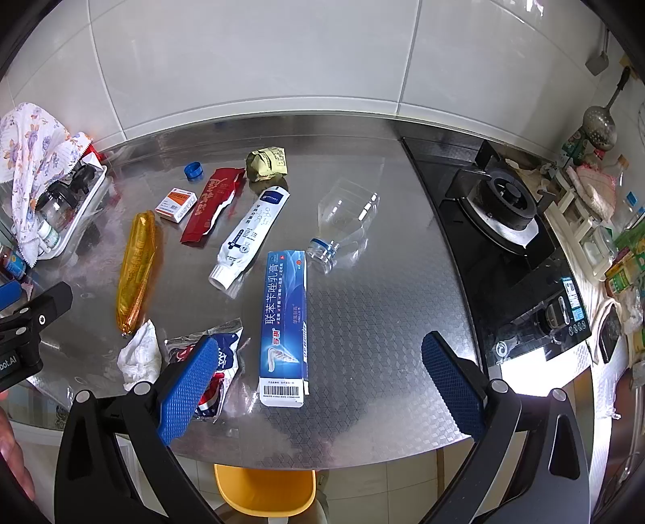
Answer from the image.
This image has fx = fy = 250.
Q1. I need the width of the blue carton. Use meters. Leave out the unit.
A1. 0.041

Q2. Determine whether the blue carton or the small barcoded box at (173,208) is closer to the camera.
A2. blue carton

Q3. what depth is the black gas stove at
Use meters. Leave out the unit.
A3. 0.269

